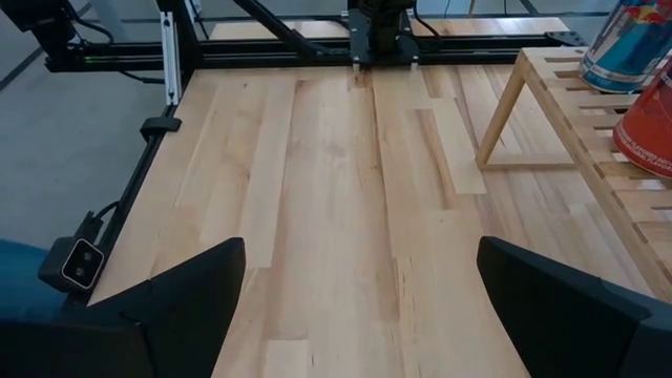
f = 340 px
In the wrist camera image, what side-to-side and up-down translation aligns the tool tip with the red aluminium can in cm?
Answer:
right: 20.4 cm; up: 1.2 cm
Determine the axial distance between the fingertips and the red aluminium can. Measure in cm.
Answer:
13.8 cm
